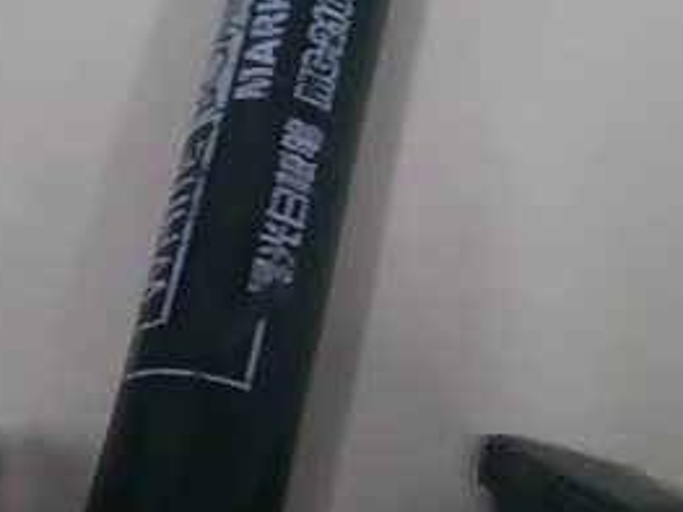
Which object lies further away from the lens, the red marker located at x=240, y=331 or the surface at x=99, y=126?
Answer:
The surface at x=99, y=126
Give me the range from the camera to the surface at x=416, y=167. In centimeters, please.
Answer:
Around 12.2 centimeters
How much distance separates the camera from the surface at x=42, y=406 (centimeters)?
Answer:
Around 10.3 centimeters
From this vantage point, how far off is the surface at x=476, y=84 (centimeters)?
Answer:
Around 12.9 centimeters
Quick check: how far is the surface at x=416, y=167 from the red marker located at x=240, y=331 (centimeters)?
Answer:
Around 3.5 centimeters
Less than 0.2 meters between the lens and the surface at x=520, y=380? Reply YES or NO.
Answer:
YES
